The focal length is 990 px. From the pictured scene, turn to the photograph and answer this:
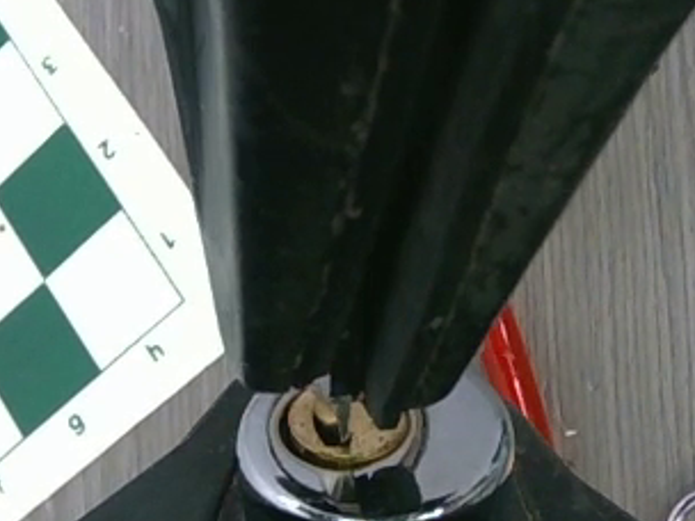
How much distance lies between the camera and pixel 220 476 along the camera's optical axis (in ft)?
0.345

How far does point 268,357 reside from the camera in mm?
69

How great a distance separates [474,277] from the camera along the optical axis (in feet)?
0.206

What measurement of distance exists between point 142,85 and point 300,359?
0.269m

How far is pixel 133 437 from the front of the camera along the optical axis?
1.040 feet

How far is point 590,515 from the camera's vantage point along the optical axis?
0.093 metres

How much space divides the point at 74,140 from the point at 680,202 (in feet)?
0.634

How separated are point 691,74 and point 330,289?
22.9 cm

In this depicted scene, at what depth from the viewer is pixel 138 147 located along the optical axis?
1.061 ft

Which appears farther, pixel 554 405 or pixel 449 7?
pixel 554 405

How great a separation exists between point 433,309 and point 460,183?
12 millimetres

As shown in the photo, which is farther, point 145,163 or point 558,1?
point 145,163

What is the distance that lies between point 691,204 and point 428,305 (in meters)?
0.217

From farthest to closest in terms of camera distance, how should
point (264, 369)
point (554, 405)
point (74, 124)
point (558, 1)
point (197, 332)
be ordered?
point (74, 124) > point (197, 332) > point (554, 405) > point (264, 369) > point (558, 1)

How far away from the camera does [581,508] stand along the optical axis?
3.75 inches

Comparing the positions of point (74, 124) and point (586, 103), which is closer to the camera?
point (586, 103)

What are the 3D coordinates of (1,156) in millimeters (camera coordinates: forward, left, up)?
(342, 116, 35)

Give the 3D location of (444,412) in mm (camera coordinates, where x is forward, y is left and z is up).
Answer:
(91, -9, -14)

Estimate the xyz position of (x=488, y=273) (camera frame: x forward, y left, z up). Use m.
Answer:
(0.063, -0.009, -0.001)

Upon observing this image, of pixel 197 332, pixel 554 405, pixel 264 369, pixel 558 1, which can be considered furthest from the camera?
pixel 197 332

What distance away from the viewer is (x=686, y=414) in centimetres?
25.9

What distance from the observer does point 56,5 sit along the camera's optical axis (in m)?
0.338
